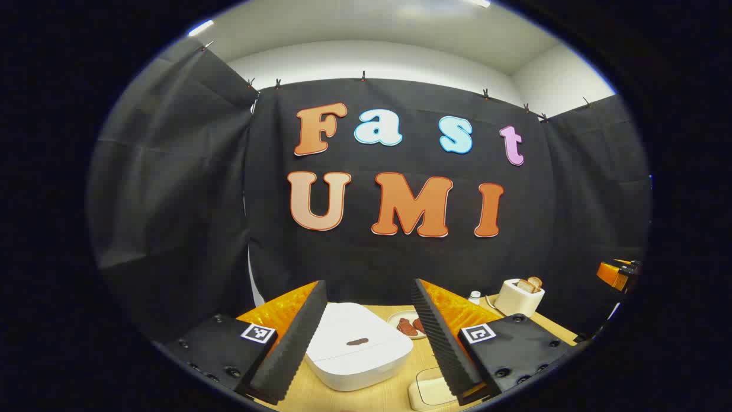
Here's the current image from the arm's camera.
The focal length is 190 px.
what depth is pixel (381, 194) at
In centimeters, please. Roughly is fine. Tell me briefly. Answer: From the viewpoint of this photo, pixel (381, 194) is 86 cm away.
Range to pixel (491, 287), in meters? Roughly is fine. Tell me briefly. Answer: Pixel (491, 287) sits 0.80 m from the camera.
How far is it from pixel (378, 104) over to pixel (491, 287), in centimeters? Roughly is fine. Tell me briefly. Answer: The estimated distance from pixel (491, 287) to pixel (378, 104) is 130 cm.
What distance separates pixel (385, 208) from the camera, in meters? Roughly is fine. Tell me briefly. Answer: From the viewpoint of this photo, pixel (385, 208) is 0.85 m away.
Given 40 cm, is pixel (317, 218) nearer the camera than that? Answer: No
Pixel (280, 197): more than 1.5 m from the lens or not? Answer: No
